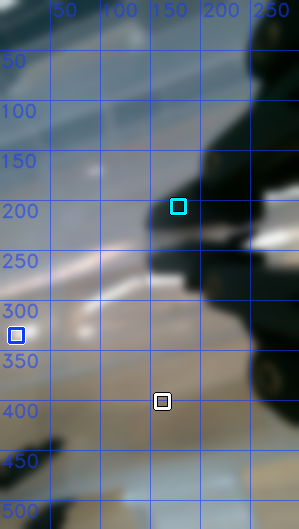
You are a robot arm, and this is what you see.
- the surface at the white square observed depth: 252 millimetres
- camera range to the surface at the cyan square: 85 millimetres
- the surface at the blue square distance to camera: 319 millimetres
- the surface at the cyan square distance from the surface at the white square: 222 millimetres
